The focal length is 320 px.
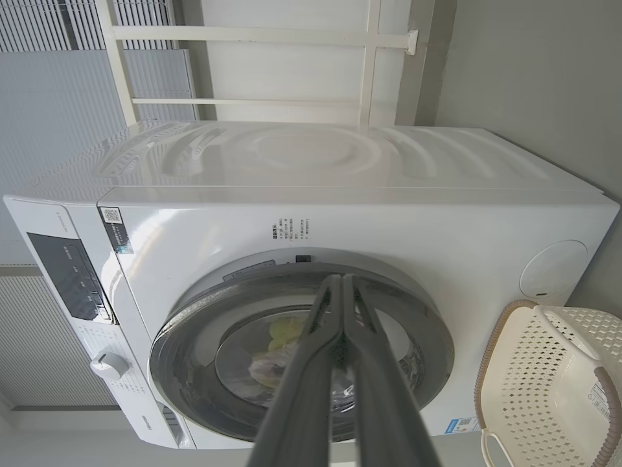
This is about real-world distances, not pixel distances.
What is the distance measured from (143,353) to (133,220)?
0.818 feet

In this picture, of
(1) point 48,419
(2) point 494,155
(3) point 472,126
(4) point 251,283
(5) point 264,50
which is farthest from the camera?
(1) point 48,419

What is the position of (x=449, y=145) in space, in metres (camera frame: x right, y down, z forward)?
(0.244, -0.154, 0.537)

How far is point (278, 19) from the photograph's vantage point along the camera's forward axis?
2.925 ft

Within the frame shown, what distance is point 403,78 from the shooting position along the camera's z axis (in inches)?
37.75

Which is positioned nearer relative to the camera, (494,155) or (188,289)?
(188,289)

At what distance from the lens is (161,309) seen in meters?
0.456

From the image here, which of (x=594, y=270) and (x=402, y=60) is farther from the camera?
(x=402, y=60)

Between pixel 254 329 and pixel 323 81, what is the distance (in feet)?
2.646

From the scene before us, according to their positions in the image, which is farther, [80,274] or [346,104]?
[346,104]

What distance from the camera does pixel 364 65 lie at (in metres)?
0.934

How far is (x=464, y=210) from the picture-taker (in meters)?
0.368

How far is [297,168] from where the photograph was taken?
1.471 ft

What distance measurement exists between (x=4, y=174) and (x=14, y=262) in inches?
14.77

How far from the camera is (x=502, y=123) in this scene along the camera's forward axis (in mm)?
615

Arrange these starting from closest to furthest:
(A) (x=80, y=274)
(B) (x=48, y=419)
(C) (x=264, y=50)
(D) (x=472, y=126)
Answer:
(A) (x=80, y=274), (D) (x=472, y=126), (C) (x=264, y=50), (B) (x=48, y=419)

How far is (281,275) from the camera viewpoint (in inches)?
14.39

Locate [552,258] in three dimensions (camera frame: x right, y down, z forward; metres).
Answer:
(0.338, 0.035, 0.412)

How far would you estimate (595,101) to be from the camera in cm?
41.6

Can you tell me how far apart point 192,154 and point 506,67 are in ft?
2.045

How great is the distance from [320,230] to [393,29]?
85.6 cm

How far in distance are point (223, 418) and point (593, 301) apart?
618mm

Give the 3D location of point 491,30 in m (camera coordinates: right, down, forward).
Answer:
(0.394, -0.443, 0.647)
